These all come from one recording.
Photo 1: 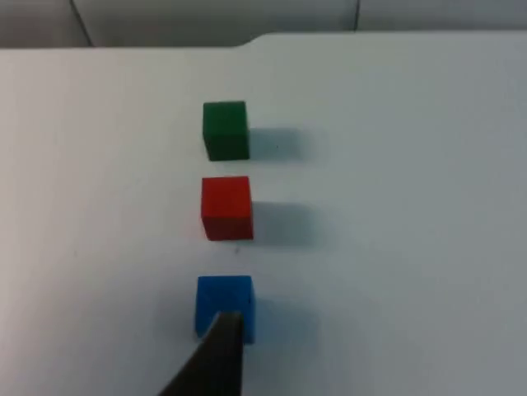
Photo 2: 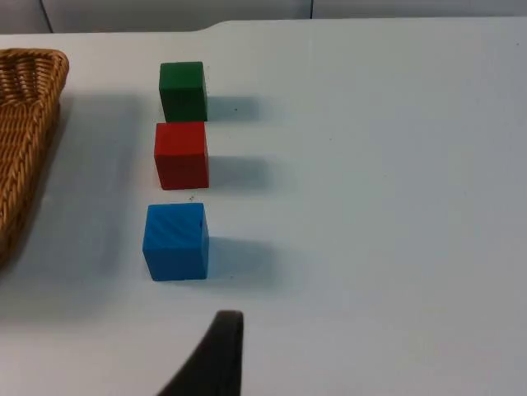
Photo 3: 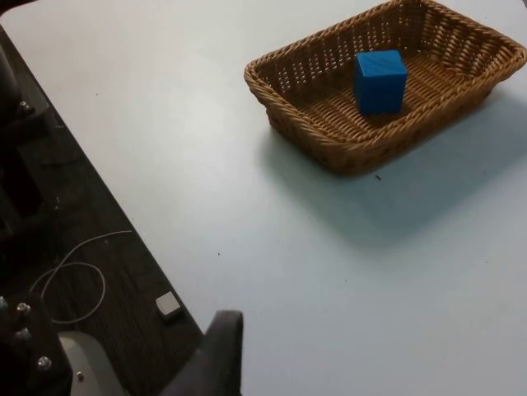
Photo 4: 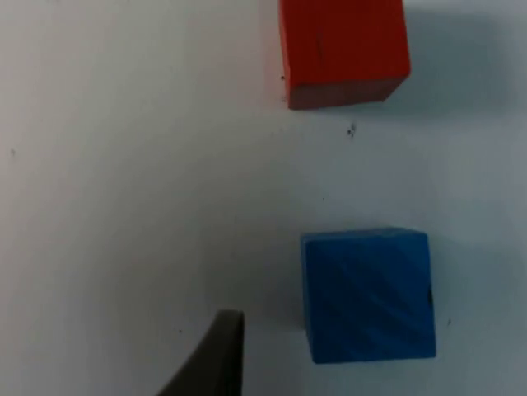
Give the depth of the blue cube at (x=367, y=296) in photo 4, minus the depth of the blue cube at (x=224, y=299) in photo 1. -23.7 cm
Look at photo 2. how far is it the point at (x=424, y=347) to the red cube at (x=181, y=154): 28.0 cm
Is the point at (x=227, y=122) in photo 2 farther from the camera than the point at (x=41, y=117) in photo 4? yep
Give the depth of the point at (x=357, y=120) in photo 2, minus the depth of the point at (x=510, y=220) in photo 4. 34.3 cm
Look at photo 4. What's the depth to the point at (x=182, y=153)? 26.3 cm
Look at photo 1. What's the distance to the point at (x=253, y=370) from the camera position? 45.9 cm
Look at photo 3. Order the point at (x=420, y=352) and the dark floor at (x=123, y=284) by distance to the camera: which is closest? the point at (x=420, y=352)
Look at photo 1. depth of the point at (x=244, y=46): 71.1 cm
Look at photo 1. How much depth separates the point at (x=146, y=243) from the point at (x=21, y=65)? 17.0 cm
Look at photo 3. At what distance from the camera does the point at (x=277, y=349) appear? 41.2 cm
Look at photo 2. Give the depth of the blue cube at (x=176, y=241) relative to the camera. 41.8 cm
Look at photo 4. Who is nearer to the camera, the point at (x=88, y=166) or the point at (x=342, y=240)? the point at (x=342, y=240)
